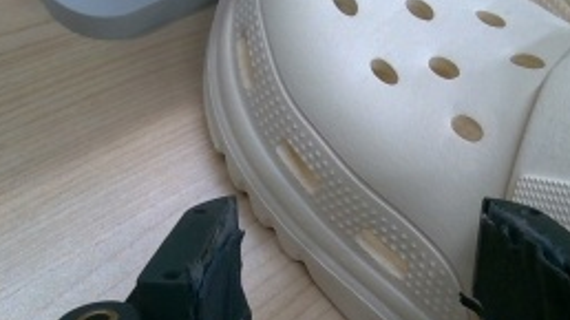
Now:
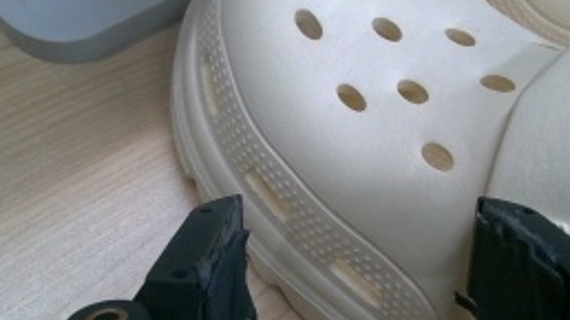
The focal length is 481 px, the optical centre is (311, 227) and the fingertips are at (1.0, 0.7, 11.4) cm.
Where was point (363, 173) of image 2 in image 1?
[394, 143]
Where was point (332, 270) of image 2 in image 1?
[358, 241]
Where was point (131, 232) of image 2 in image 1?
[160, 202]
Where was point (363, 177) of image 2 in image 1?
[394, 147]
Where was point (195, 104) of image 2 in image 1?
[229, 79]
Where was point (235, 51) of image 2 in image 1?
[272, 26]
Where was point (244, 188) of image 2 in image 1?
[273, 160]
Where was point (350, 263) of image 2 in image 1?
[376, 233]
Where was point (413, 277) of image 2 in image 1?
[439, 246]
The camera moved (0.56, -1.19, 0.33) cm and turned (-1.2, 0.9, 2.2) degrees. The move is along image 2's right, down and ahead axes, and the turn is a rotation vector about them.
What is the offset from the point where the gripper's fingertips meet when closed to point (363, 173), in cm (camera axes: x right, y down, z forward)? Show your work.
Same point in image 1: (394, 143)
Lens distortion: small
Corrected for the turn = (394, 143) rotated by (1.2, -0.9, -2.2) degrees = (383, 130)
Disparity in y = 130 - 173 = -43 px
Pixels from centre = 130 - 227 = -97 px
Depth = (focal length * move down - pixels from centre * move ahead) / disparity = (481 * (-1.19) - (-97) * 0.33) / (-43) = (-572.39 - (-32.01)) / (-43) = -540.38 / (-43) = 12.6 cm
Right of the camera = (x - centre x) * depth / focal length = (363 - 311) * 12.6 / 481 = 1.4 cm
Down from the camera = (y - centre y) * depth / focal length = (173 - 227) * 12.6 / 481 = -1.4 cm
Offset = (right, down, depth) - fingertips = (1.4, -1.4, 12.6) - (1.0, 0.7, 11.4) = (0.4, -2.1, 1.2) cm
Between the fingers? no
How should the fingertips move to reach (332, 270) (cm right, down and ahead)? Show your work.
Same point in image 1: (358, 241)
Lens distortion: small
Corrected for the turn = (358, 241) rotated by (1.2, -0.9, -2.2) degrees = (351, 229)
Disparity in y = 229 - 270 = -41 px
Pixels from centre = 229 - 227 = 2 px
Depth = (focal length * move down - pixels from centre * move ahead) / disparity = (481 * (-1.19) - 2 * 0.33) / (-41) = (-572.39 - 0.66) / (-41) = -573.05 / (-41) = 14.0 cm
Right of the camera = (x - centre x) * depth / focal length = (332 - 311) * 14.0 / 481 = 0.6 cm
Down from the camera = (y - centre y) * depth / focal length = (270 - 227) * 14.0 / 481 = 1.3 cm
Offset = (right, down, depth) - fingertips = (0.6, 1.3, 14.0) - (1.0, 0.7, 11.4) = (-0.4, 0.6, 2.6) cm
Between the fingers? no
